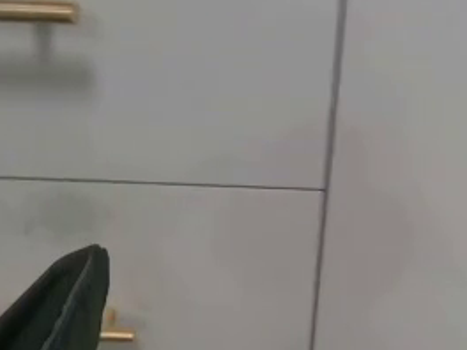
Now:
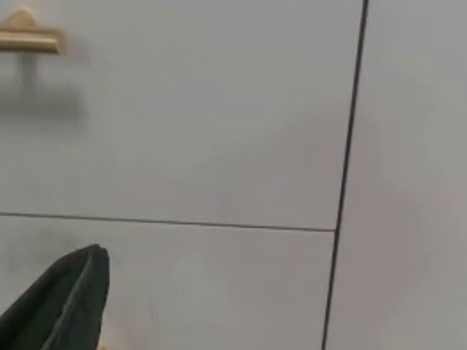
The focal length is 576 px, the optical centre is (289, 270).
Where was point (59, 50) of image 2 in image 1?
[73, 20]
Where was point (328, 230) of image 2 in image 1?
[316, 189]
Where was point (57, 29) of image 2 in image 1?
[71, 1]
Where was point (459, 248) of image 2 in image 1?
[438, 208]
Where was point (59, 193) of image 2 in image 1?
[71, 158]
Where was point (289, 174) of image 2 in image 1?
[280, 138]
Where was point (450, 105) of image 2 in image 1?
[425, 71]
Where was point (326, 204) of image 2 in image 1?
[315, 166]
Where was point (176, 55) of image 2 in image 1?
[176, 27]
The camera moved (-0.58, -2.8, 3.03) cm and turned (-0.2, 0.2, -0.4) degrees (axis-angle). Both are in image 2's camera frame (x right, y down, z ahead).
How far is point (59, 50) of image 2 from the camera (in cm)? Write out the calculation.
Match in image 1: (73, 20)
Lens distortion: small
Corrected for the turn = (73, 20) rotated by (0.2, -0.2, 0.4) degrees = (72, 16)
Disparity in y = 16 - 50 = -34 px
Pixels from centre = 16 - 270 = -254 px
Depth = (focal length × move down - pixels from centre × move ahead) / disparity = (576 × (-2.8) - (-254) × 3.03) / (-34) = (-1612.8 - (-769.62)) / (-34) = -843.18 / (-34) = 24.8 cm
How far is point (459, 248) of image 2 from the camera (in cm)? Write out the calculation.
Match in image 1: (438, 208)
Lens distortion: small
Corrected for the turn = (438, 208) rotated by (0.2, -0.2, 0.4) degrees = (436, 207)
Disparity in y = 207 - 248 = -41 px
Pixels from centre = 207 - 270 = -63 px
Depth = (focal length × move down - pixels from centre × move ahead) / disparity = (576 × (-2.8) - (-63) × 3.03) / (-41) = (-1612.8 - (-190.89)) / (-41) = -1421.91 / (-41) = 34.7 cm
